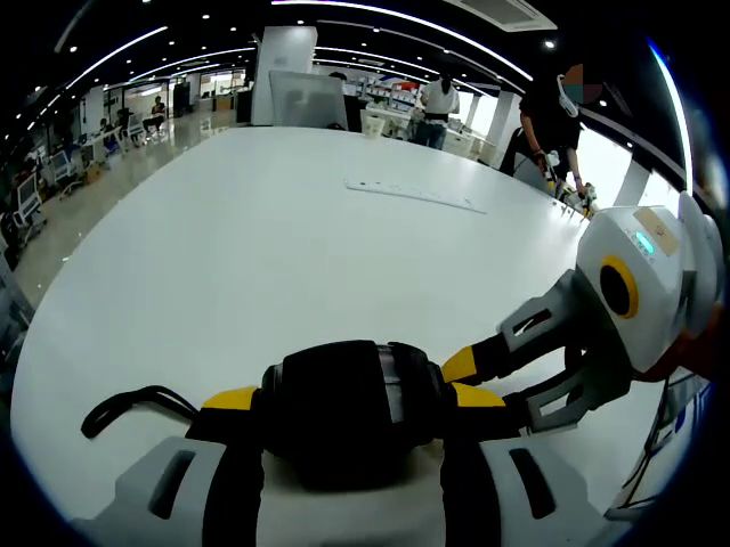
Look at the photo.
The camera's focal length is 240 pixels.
Does the point at (x=399, y=176) appear closer to the camera than the black tape measure case at pixel (x=347, y=405) in this picture? Reply YES or NO.
Answer:
NO.
Does the point at (x=402, y=219) appear closer to the camera than the point at (x=201, y=150) in this picture? Reply YES or NO.
Answer:
YES.
Does the point at (x=387, y=252) appear closer to the camera than the point at (x=514, y=233) in this picture? Reply YES or NO.
Answer:
YES.
Does the point at (x=382, y=75) appear closer to the camera than the point at (x=544, y=219) in this picture? Reply YES or NO.
Answer:
NO.
How distant is the point at (x=382, y=75) from the black tape measure case at pixel (x=347, y=405)?
Answer:
703.3 centimeters.
